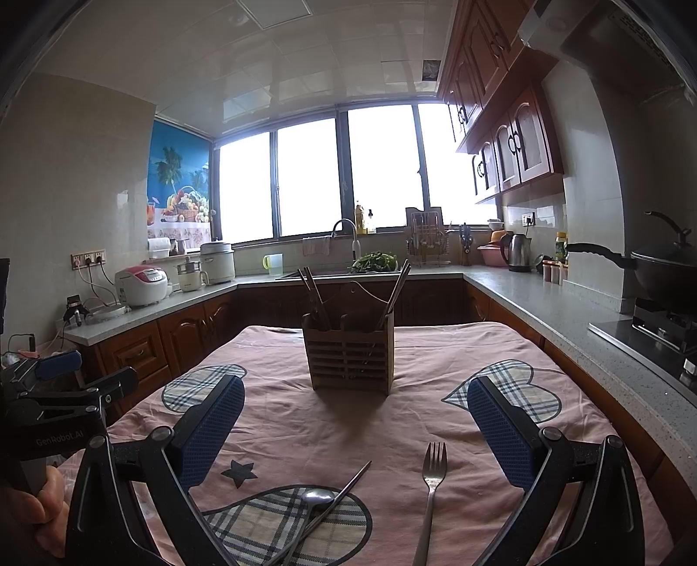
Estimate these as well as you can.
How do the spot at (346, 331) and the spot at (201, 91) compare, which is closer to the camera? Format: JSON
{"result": "spot at (346, 331)"}
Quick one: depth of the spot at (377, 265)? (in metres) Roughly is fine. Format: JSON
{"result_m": 1.7}
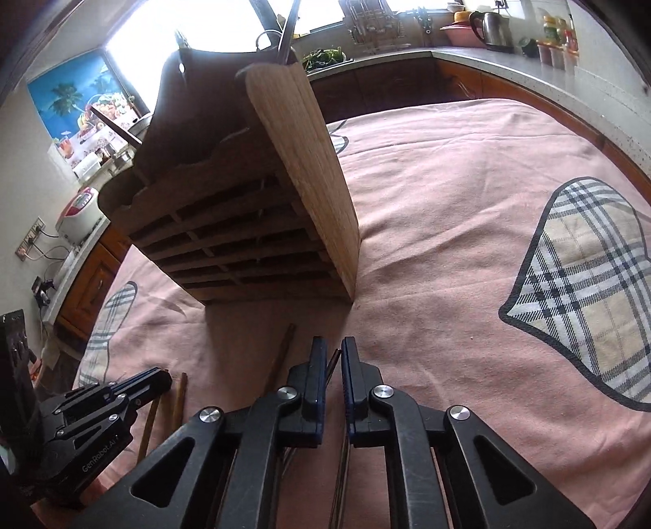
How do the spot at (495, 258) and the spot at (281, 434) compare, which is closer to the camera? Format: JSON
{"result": "spot at (281, 434)"}
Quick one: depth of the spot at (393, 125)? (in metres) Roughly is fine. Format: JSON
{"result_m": 0.3}
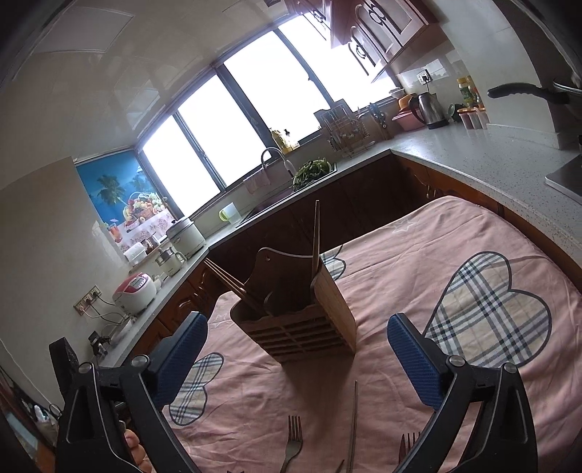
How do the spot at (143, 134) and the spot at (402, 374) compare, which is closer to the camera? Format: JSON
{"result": "spot at (402, 374)"}
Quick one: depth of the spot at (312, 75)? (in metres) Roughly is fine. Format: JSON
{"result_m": 1.5}
